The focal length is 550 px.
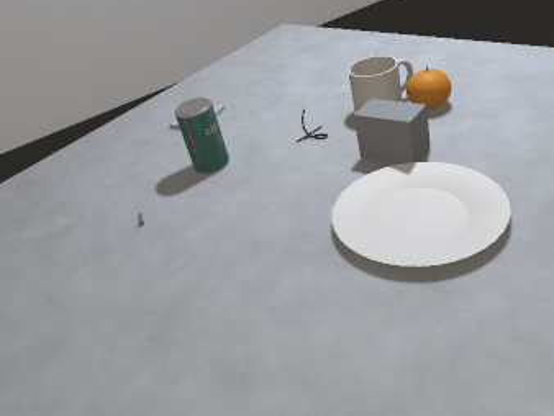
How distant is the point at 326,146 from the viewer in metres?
0.948

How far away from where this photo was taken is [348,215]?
769 mm

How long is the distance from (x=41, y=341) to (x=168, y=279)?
0.186 m

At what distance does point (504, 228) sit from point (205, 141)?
470 mm

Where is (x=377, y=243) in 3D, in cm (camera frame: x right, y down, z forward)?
(12.5, 4.3, 71.9)

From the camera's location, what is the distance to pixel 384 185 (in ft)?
2.657

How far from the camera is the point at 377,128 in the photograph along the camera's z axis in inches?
33.04

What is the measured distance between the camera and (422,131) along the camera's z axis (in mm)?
836

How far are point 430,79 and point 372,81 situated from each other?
0.092 metres

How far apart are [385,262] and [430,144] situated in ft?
0.939

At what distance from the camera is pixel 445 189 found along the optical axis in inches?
30.81

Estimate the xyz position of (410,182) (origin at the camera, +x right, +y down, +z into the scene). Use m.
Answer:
(0.187, -0.038, 0.807)

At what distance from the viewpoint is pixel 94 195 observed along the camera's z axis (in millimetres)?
988

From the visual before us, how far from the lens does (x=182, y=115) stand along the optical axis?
89.3 centimetres

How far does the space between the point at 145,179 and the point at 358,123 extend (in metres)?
0.401

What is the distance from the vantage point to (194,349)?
25.55 inches

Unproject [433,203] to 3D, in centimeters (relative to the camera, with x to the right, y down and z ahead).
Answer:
(20.6, -0.7, 76.4)
